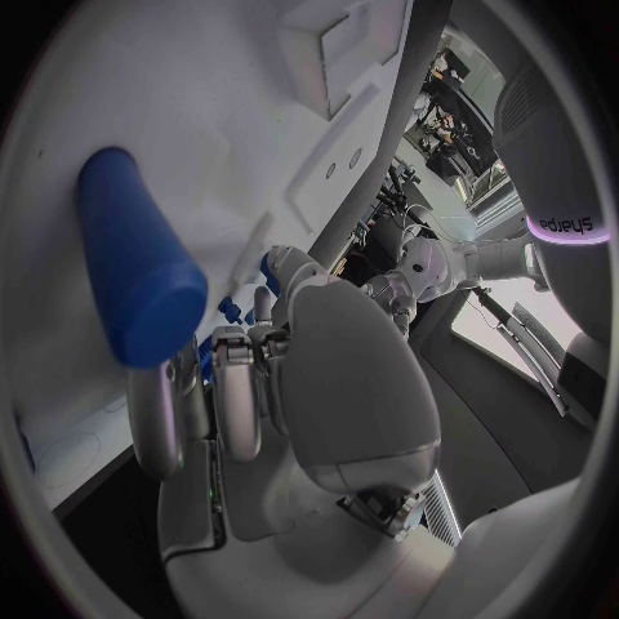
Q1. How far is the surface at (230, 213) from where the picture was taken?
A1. It's about 8.2 centimeters away.

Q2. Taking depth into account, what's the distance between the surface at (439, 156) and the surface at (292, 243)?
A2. My estimate is 294.8 centimeters.

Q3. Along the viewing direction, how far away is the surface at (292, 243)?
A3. The surface at (292, 243) sits about 18.1 centimeters away.

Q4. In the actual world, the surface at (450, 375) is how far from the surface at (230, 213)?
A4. The distance is about 223.9 centimeters.

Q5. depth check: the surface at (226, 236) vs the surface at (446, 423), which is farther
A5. The surface at (446, 423) is deeper.

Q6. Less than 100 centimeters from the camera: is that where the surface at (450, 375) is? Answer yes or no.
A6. no

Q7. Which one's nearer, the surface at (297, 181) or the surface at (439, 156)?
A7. The surface at (297, 181) is nearer the lens.

